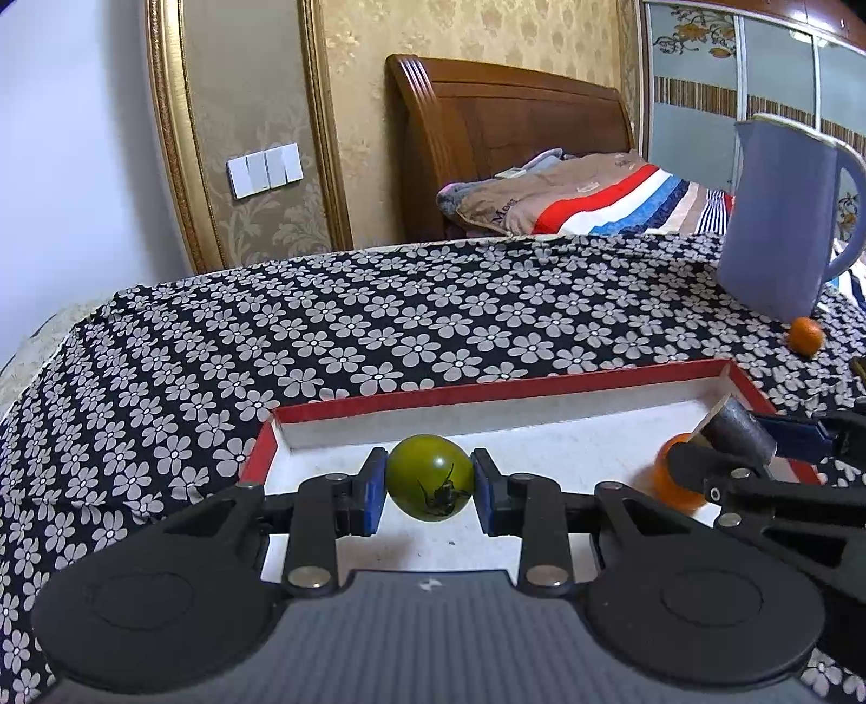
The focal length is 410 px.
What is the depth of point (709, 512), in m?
0.181
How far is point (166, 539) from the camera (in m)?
0.062
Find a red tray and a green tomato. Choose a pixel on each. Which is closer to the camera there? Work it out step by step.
Red tray: at (541, 388), depth ≈ 23.6 cm
Green tomato: at (430, 477), depth ≈ 13.1 cm
Comparison: 13.1 < 23.6
Closer to the camera: green tomato
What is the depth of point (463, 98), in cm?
104.9
